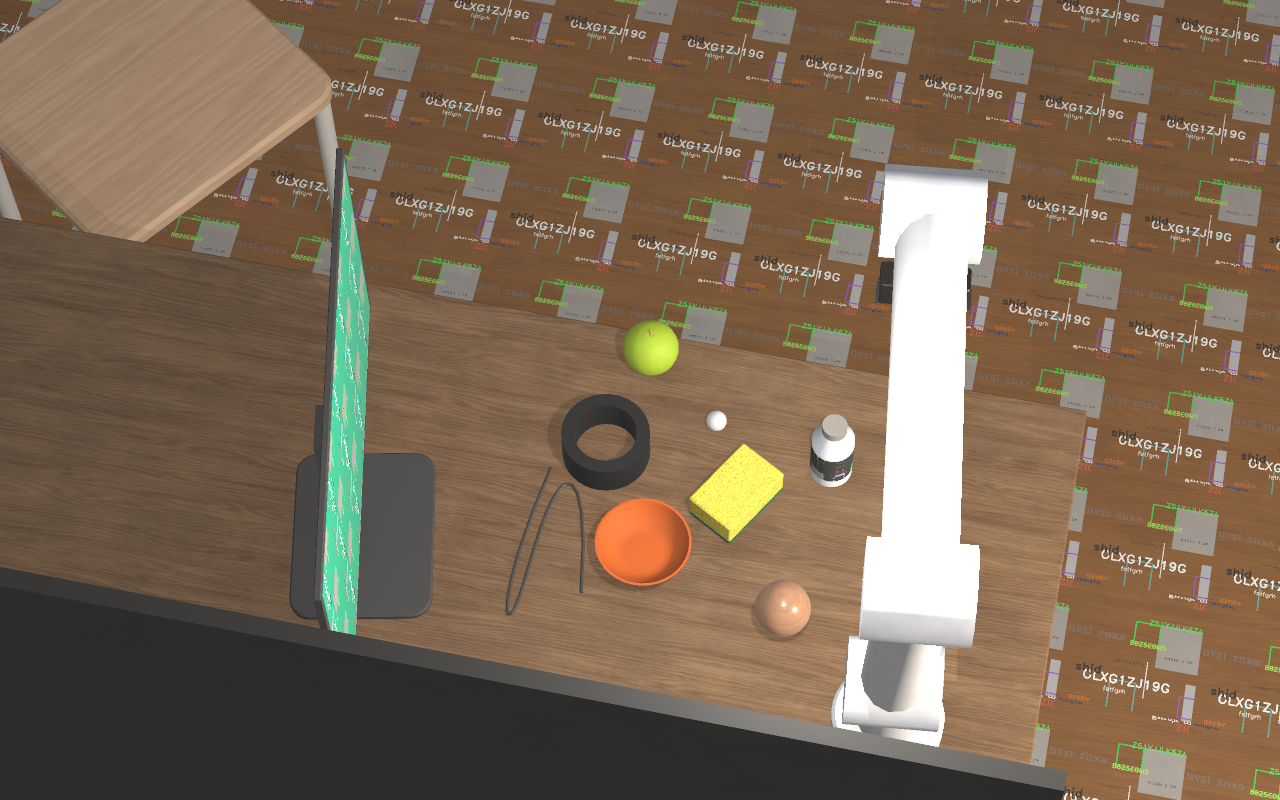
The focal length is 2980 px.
Query: In this picture, how far from the camera is the ball at (782, 608), in feet?
Result: 11.4 ft
Query: Where along the depth axis is the sponge at (736, 493), counting from the camera, in feet?
Result: 11.7 ft
Query: How far into the scene is the bowl at (643, 542), counting from the camera, in feet?
Result: 11.8 ft
